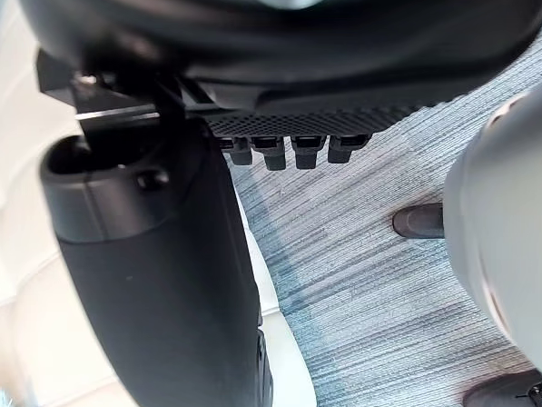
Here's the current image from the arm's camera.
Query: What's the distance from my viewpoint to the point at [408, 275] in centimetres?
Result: about 55.7 centimeters
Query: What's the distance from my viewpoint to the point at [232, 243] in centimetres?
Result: about 6.3 centimeters
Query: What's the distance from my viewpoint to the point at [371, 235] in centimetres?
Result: about 59.0 centimeters
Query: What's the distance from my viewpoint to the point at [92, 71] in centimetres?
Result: about 4.9 centimeters
